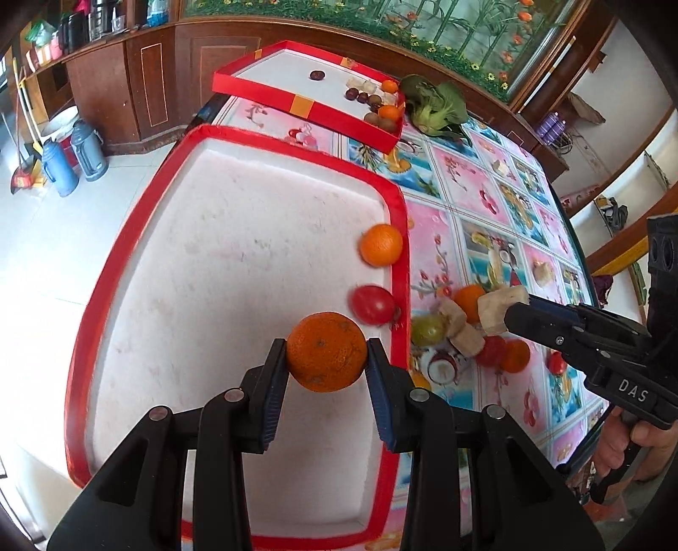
the tomato at (373, 304) distance from lens: 177 millimetres
the spot at (483, 118) range from camera: 1073 millimetres
lens-to-spot at (376, 403) distance: 90 millimetres
the spot at (174, 427) depth estimate: 64 millimetres
more distant of the spot at (162, 185) / the spot at (329, 345): the spot at (162, 185)
the spot at (288, 277) depth: 189 millimetres
the spot at (293, 100) camera depth: 265 millimetres
measured distance the spot at (288, 277) to the tomato at (373, 304): 64 millimetres
